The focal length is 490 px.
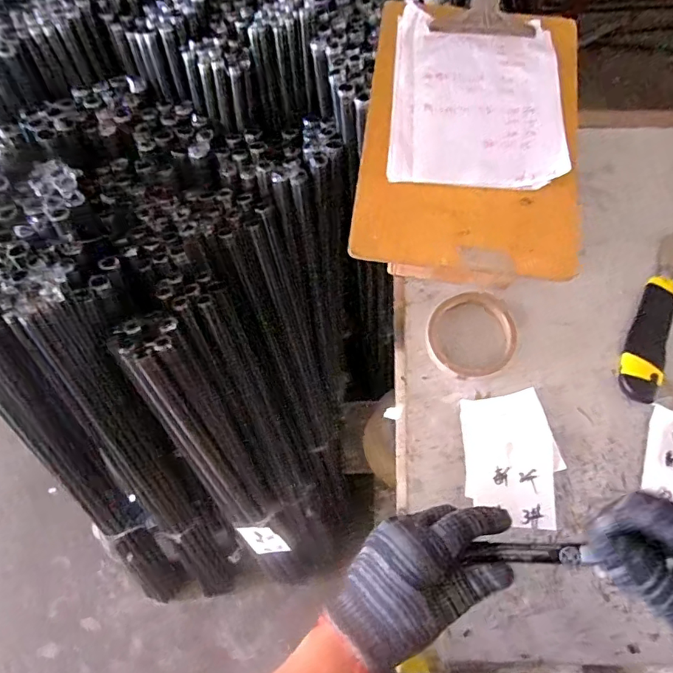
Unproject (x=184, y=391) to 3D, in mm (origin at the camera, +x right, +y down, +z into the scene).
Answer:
(-201, 77, 648)

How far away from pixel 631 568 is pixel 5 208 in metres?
0.742

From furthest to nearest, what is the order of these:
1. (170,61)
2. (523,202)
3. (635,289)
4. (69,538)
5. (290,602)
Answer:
1. (69,538)
2. (290,602)
3. (170,61)
4. (635,289)
5. (523,202)

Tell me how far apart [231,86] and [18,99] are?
0.939ft

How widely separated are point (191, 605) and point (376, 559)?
3.461 feet

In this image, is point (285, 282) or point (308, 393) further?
point (308, 393)

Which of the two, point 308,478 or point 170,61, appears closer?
point 170,61

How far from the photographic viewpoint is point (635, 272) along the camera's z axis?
1.760 feet

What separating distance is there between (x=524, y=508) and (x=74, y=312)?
1.727 ft

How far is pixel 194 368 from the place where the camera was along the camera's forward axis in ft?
2.131

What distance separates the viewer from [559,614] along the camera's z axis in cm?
41.7

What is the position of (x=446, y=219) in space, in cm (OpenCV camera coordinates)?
(9.9, -10.1, 44.1)

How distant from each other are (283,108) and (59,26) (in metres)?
0.284

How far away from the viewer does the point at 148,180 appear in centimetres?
68.6

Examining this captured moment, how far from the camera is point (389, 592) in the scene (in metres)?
0.304

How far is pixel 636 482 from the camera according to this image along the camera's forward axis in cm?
45.0

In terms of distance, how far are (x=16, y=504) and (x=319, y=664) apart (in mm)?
1285

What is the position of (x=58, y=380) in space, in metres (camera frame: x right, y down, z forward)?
(-0.345, 0.058, 0.614)

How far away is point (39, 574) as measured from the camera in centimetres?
120.5

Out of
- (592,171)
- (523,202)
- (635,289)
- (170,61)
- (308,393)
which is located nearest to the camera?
(523,202)

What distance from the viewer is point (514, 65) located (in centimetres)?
48.6

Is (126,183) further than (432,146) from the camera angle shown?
Yes

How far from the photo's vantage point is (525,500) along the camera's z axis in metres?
0.449
